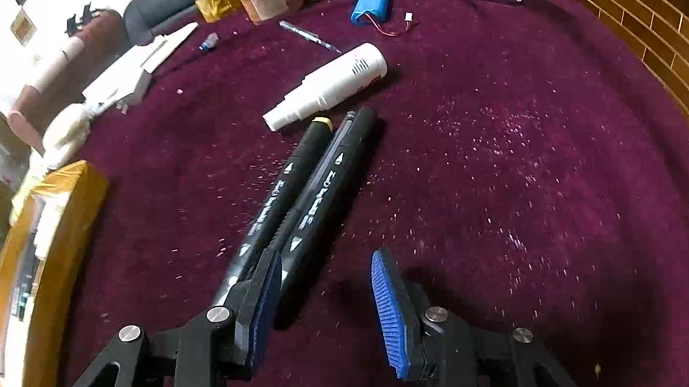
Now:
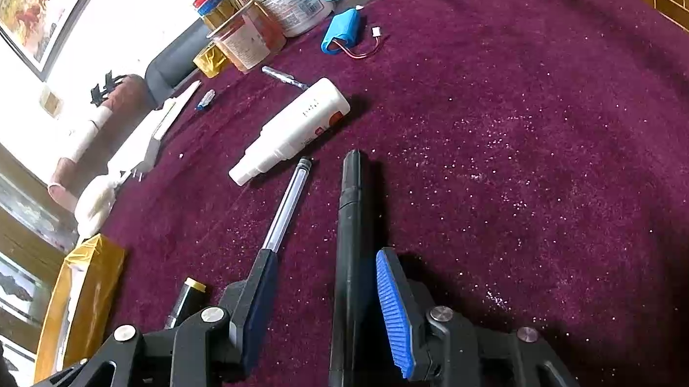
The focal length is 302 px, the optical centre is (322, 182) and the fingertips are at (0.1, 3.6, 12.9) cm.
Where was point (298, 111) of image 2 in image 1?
[344, 67]
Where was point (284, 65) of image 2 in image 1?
[305, 24]
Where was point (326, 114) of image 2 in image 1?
[369, 76]
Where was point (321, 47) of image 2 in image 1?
[351, 17]
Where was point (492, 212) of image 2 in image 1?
[510, 180]
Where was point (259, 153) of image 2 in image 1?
[298, 99]
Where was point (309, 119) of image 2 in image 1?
[355, 77]
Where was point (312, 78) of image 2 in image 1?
[341, 42]
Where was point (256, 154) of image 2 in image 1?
[295, 100]
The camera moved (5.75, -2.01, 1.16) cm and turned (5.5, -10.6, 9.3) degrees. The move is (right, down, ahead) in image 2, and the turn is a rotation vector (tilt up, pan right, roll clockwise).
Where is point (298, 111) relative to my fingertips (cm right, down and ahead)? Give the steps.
Match in image 1: (344, 67)
Lens distortion: small
With the camera's turn undone = (344, 67) rotated by (-5.5, 10.6, -9.3) degrees = (383, 90)
Parallax in x = 383 − 298 = 85 px
Pixels from centre = 383 − 322 = 61 px
Depth = (focal length × move right − pixels from centre × move ahead) ÷ parallax = (302 × 5.75 − 61 × 1.16) ÷ 85 = (1736.5 − 70.76) ÷ 85 = 1665.74 ÷ 85 = 19.6 cm
Right of the camera ≈ -1.6 cm
Down from the camera ≈ -4.8 cm
From the fingertips = (right, down, depth) − fingertips = (-1.6, -4.8, 19.6) − (0.1, 3.6, 12.9) = (-1.7, -8.4, 6.7) cm
Is that point where the fingertips would close? no
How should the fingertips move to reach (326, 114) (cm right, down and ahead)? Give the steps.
Match in image 1: (369, 76)
Lens distortion: small
With the camera's turn undone = (369, 76) rotated by (-5.5, 10.6, -9.3) degrees = (410, 93)
Parallax in x = 410 − 326 = 84 px
Pixels from centre = 410 − 322 = 88 px
Depth = (focal length × move right − pixels from centre × move ahead) ÷ parallax = (302 × 5.75 − 88 × 1.16) ÷ 84 = (1736.5 − 102.08) ÷ 84 = 1634.42 ÷ 84 = 19.5 cm
Right of the camera = (x − centre x) × depth ÷ focal length = (326 − 322) × 19.5 ÷ 302 = 0.3 cm
Down from the camera = (y − centre y) × depth ÷ focal length = (114 − 182) × 19.5 ÷ 302 = -4.4 cm
From the fingertips = (right, down, depth) − fingertips = (0.3, -4.4, 19.5) − (0.1, 3.6, 12.9) = (0.2, -8.0, 6.6) cm
Is that point where the fingertips would close? no
